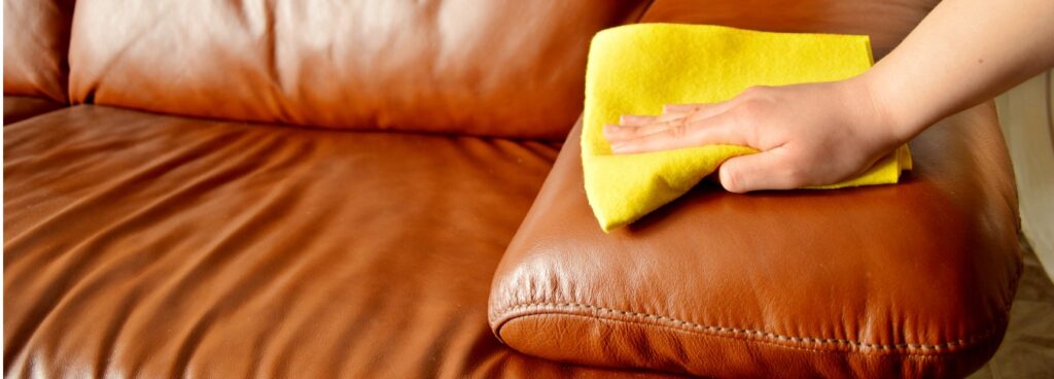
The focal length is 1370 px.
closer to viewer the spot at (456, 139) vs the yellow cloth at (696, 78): the yellow cloth at (696, 78)
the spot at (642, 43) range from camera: 30.9 in
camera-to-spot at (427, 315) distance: 29.2 in
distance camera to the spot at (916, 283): 24.7 in
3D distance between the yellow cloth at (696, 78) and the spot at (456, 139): 10.6 in
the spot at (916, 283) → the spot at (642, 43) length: 9.1 in
